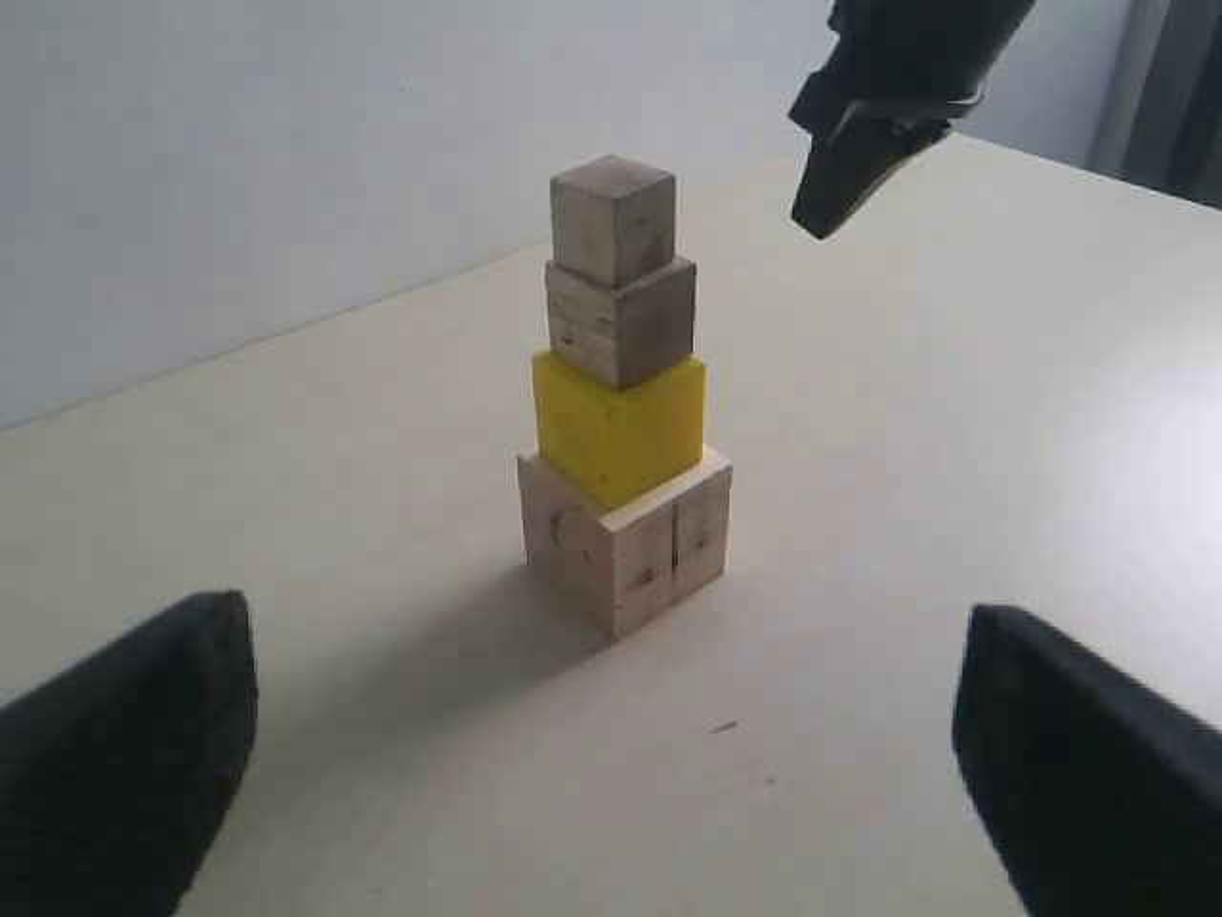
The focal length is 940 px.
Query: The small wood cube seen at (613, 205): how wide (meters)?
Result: around 0.053 meters
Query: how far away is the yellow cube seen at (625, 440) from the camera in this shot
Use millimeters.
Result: around 427 millimeters
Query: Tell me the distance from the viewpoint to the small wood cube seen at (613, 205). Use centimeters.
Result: around 37.9 centimeters
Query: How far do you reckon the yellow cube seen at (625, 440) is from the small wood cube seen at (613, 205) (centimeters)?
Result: around 10.8 centimeters
